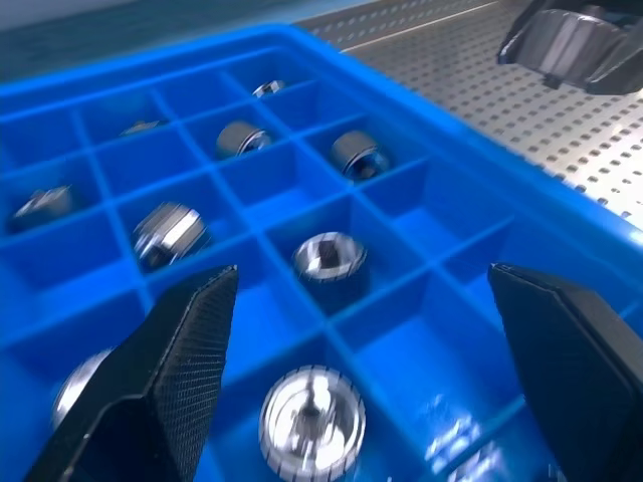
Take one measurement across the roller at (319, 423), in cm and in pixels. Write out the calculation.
Physical size ≈ 3.5 cm
Edges: (259, 423), (366, 423)
Size in the image = 366 − 259 = 107 px
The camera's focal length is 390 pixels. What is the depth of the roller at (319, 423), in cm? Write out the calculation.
Depth = focal length × physical size ÷ size in the image = 390 × 3.5 ÷ 107 = 12.8 cm
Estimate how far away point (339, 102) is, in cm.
25.7
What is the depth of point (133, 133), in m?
0.243
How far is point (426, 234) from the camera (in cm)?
21.3
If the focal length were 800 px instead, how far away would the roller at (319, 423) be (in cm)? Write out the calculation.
Depth = focal length × physical size ÷ size in the image = 800 × 3.5 ÷ 107 = 26.2 cm
